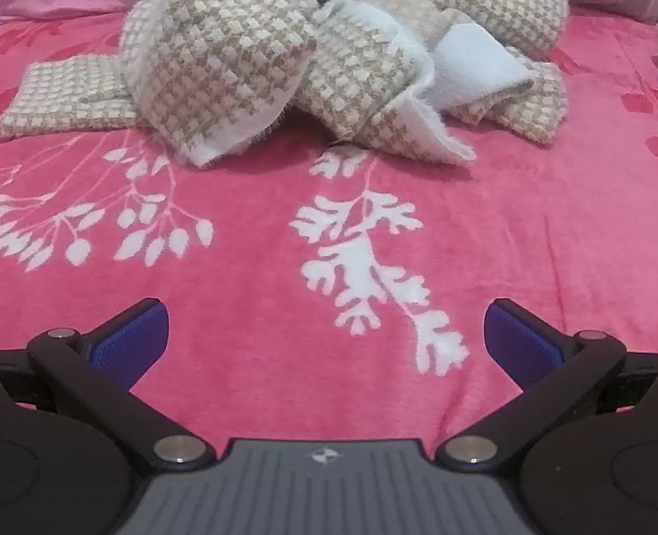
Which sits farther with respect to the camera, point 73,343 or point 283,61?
point 283,61

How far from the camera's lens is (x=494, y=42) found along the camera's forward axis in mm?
331

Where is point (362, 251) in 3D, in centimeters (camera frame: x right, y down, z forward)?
(1.8, -0.8, 26.2)

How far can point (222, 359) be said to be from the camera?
0.705 ft

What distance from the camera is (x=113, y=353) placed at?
99 mm

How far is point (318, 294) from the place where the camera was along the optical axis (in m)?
0.24

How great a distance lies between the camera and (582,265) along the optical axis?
10.18 inches

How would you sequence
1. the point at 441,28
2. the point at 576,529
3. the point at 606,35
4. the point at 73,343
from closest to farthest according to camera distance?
the point at 576,529
the point at 73,343
the point at 441,28
the point at 606,35

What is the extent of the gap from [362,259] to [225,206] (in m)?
0.09

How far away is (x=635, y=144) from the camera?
35.3 cm

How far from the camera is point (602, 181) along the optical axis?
0.31 metres

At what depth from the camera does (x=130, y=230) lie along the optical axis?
26.2cm

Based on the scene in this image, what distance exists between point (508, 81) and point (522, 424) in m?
0.31

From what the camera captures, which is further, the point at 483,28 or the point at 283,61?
the point at 483,28

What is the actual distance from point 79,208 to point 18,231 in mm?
42

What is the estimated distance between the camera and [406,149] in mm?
304

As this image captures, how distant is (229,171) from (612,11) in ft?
2.17

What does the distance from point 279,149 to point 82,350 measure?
24.9 centimetres

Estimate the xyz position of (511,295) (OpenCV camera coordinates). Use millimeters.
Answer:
(94, 16, 244)

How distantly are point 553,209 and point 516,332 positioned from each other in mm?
206

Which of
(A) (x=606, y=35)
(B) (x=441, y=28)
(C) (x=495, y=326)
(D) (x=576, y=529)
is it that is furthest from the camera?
(A) (x=606, y=35)

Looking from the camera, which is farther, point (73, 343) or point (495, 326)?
point (495, 326)

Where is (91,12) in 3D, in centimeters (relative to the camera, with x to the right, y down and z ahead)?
(-29.0, -29.7, 48.9)
